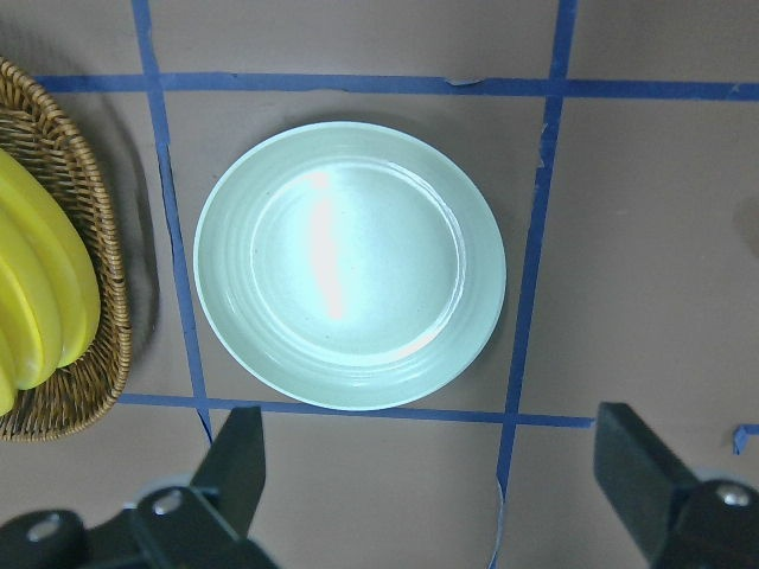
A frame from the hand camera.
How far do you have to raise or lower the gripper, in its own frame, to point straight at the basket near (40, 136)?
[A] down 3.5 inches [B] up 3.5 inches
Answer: [B]
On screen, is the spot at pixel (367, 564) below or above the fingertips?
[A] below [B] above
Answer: [A]
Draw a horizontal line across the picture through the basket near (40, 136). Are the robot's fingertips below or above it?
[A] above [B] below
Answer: [B]
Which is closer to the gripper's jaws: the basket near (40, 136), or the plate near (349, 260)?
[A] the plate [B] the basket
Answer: [A]
